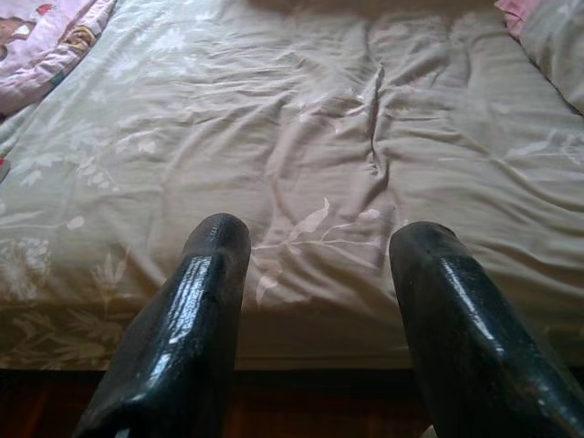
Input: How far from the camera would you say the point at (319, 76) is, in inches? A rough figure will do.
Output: Roughly 23 inches.
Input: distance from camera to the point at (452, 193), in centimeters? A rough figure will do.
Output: Approximately 41 centimeters.
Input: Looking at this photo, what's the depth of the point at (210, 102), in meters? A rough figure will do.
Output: Maybe 0.58 meters.
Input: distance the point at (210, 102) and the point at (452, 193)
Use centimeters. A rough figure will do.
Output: approx 39 centimeters
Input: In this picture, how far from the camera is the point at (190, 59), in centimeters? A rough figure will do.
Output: 67 centimeters.
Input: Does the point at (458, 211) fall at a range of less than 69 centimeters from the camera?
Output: Yes.
